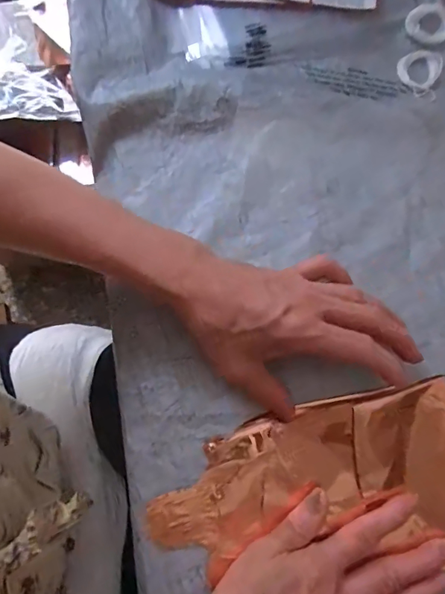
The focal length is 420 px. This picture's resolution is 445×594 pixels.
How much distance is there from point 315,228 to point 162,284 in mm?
153

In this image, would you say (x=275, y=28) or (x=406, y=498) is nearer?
(x=406, y=498)

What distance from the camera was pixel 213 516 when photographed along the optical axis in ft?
1.02

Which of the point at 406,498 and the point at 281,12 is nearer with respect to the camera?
the point at 406,498

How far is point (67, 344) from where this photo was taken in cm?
43.1

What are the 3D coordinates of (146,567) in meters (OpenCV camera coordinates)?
(-0.056, 0.198, 0.307)

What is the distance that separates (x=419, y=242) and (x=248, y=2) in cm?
27.6

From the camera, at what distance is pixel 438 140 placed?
36.7cm

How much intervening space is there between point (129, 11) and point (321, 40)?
0.582ft

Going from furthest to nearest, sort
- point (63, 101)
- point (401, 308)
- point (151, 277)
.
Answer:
point (63, 101) → point (401, 308) → point (151, 277)

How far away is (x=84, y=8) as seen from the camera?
1.250 feet

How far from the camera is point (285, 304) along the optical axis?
0.28 m

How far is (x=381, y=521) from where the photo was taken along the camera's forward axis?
0.30 metres

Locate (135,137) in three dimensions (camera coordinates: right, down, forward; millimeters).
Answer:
(-77, -143, 381)

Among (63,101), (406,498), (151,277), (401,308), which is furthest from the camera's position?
(63,101)

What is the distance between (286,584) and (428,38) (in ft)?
1.55

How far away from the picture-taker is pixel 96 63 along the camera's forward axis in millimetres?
376

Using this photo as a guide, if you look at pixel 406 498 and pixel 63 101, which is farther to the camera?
pixel 63 101

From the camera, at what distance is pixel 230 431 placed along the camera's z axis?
324 mm

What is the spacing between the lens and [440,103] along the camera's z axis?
37.5cm

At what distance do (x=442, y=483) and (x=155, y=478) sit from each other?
0.21 m

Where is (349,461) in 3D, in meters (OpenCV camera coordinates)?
(0.095, 0.123, 0.311)

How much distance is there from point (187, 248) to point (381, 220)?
175 mm
